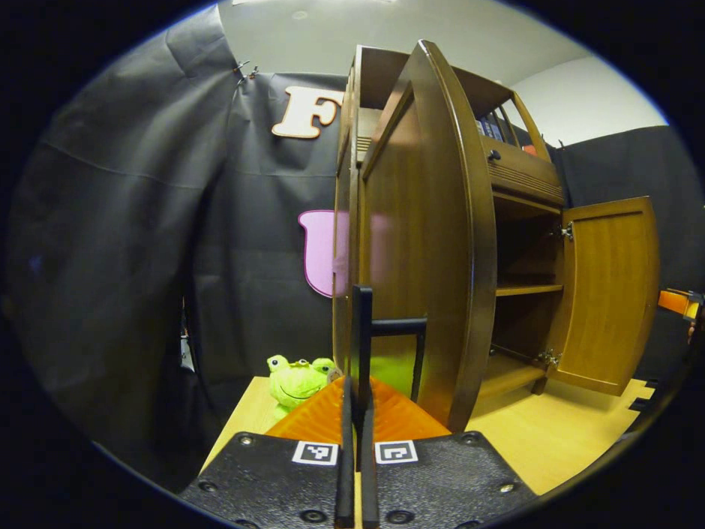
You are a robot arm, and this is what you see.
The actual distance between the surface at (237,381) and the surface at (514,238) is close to 885 millimetres.
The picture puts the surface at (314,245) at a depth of 622 millimetres.
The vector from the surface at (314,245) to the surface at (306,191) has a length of 173 millimetres.
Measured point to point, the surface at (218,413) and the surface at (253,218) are 594 millimetres apart.
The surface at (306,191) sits 622 millimetres from the camera.
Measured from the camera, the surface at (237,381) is 519 millimetres away.
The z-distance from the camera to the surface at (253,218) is 571 millimetres.
